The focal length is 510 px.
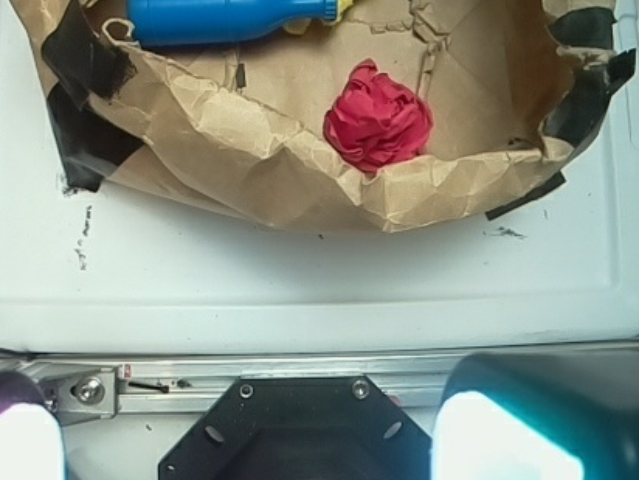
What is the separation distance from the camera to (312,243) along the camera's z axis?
0.975 ft

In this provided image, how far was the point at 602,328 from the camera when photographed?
321 mm

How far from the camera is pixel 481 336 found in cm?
30.9

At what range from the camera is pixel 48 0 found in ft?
0.598

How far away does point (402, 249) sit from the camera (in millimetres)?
305

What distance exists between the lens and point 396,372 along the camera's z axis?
0.988ft

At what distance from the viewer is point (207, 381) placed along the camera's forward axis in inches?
11.41

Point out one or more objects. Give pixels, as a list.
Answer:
- blue bottle (222, 10)
- white tray (287, 283)

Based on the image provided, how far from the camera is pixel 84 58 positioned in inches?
7.11
